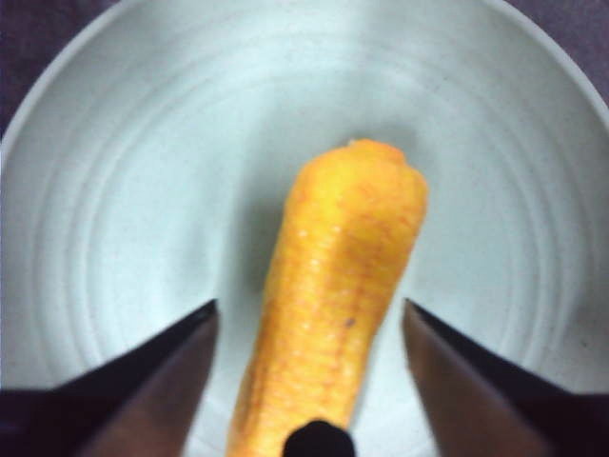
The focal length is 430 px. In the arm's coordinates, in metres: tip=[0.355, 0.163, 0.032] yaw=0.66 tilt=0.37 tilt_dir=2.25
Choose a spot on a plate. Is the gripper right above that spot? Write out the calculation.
Plate: pixel (157, 147)
Spot straight below the gripper: (311, 310)
Gap right in the picture: about -0.053 m
Gap up in the picture: about 0.052 m
Picture right, in the arm's axes = (cos(yaw), sin(yaw)) = (cos(0.66), sin(0.66)) = (0.790, 0.613)
Picture up, in the arm's axes = (-sin(yaw), cos(yaw)) = (-0.613, 0.790)
Move = gap right * picture right + gap up * picture up = -0.053 * (0.790, 0.613) + 0.052 * (-0.613, 0.790) = (-0.074, 0.009) m
Goal = tip + move = (0.355, 0.163) + (-0.074, 0.009) = (0.281, 0.172) m
Length of the move = sqrt((-0.074)^2 + 0.009^2) = 0.075 m
Lined up (within 0.02 m)? 0.075 >= 0.02, so no
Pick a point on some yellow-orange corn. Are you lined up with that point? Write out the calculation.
Yellow-orange corn: pixel (356, 204)
Spot straight below the gripper: (311, 310)
Gap right in the picture: about 0.011 m
Gap up in the picture: about 0.032 m
Picture right, in the arm's axes = (cos(yaw), sin(yaw)) = (cos(0.66), sin(0.66)) = (0.790, 0.613)
Picture up, in the arm's axes = (-sin(yaw), cos(yaw)) = (-0.613, 0.790)
Move = gap right * picture right + gap up * picture up = 0.011 * (0.790, 0.613) + 0.032 * (-0.613, 0.790) = (-0.011, 0.032) m
Goal = tip + move = (0.355, 0.163) + (-0.011, 0.032) = (0.344, 0.195) m
Length of the move = sqrt((-0.011)^2 + 0.032^2) = 0.034 m
Lined up (within 0.02 m)? 0.034 >= 0.02, so no
